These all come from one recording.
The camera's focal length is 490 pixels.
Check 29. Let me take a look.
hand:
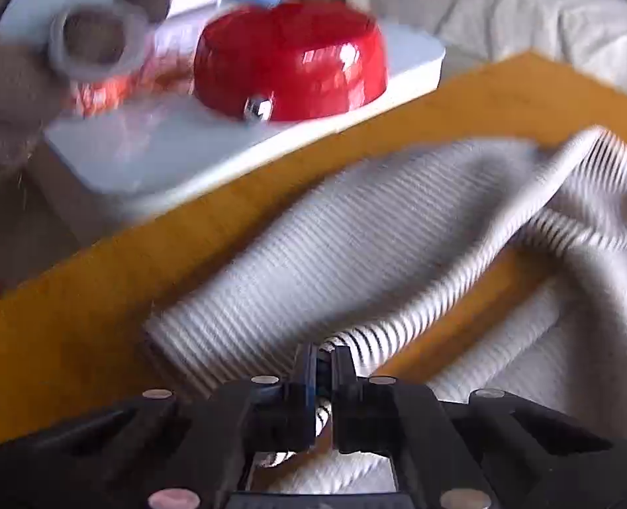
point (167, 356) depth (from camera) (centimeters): 17.4
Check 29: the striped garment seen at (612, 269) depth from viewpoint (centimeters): 20.1
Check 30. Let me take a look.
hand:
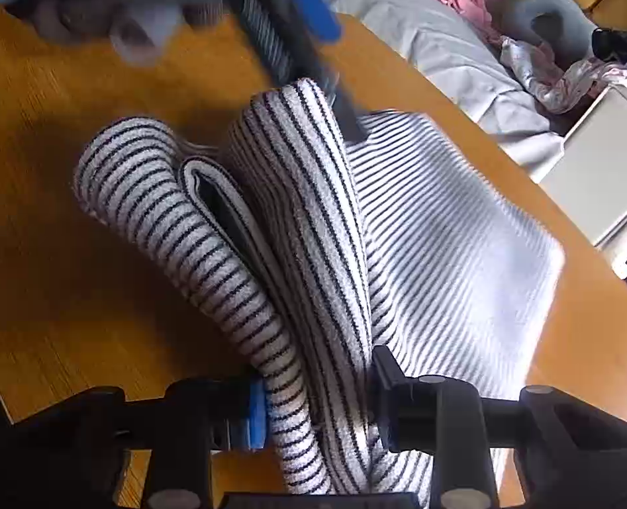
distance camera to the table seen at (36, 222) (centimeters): 19.7
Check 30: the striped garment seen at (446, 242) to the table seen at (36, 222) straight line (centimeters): 20.9
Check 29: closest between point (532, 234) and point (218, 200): point (532, 234)
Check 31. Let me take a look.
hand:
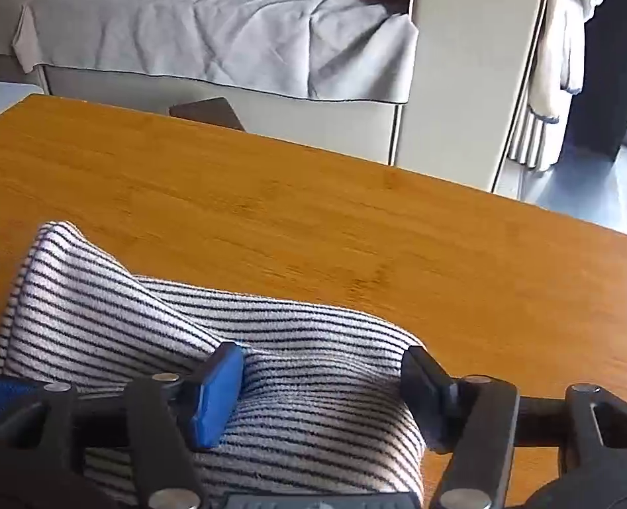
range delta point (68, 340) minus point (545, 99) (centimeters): -79.2
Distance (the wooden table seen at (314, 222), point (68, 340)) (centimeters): 16.9
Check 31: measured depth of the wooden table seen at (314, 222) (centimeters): 28.5
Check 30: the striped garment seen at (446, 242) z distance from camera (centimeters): 26.4
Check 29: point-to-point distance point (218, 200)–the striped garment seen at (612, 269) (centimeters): 20.9
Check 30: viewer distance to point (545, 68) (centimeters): 121.2
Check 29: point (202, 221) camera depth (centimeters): 26.0
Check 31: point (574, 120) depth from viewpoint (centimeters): 128.3
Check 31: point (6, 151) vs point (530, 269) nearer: point (530, 269)
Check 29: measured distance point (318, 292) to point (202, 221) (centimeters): 9.0
